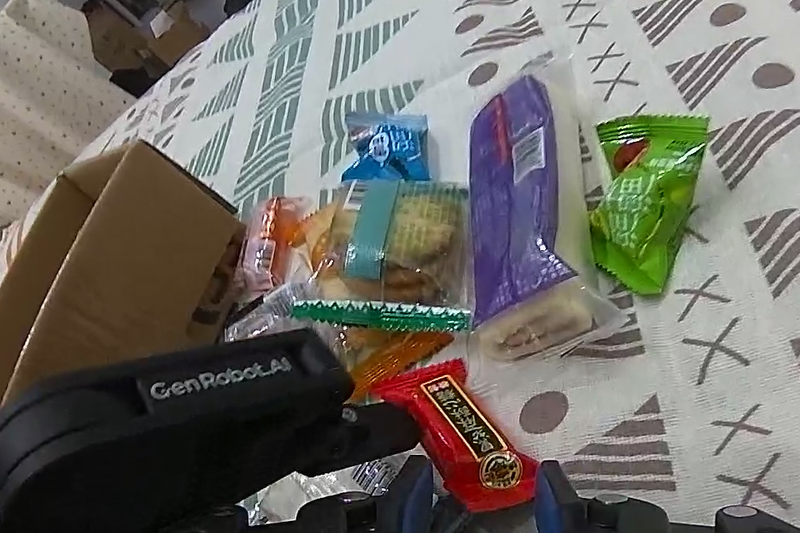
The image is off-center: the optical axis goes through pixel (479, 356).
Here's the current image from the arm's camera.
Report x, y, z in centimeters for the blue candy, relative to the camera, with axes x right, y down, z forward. (-4.2, -7.9, 25.3)
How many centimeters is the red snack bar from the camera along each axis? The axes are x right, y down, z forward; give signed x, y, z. (-0.5, 3.1, 17.0)
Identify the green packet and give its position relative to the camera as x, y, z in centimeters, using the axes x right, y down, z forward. (5.0, -3.9, 17.8)
